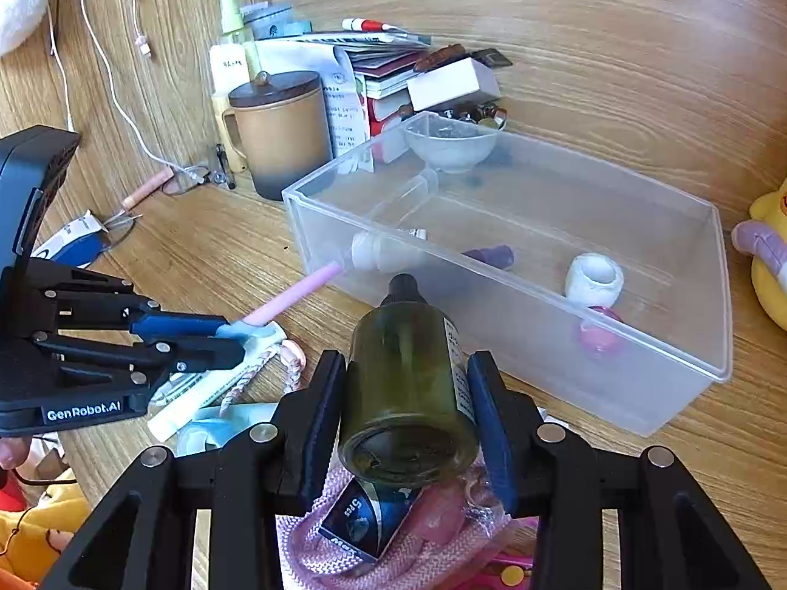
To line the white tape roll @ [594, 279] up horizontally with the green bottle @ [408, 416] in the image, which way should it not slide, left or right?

right

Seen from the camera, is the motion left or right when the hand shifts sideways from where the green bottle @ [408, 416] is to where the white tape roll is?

right

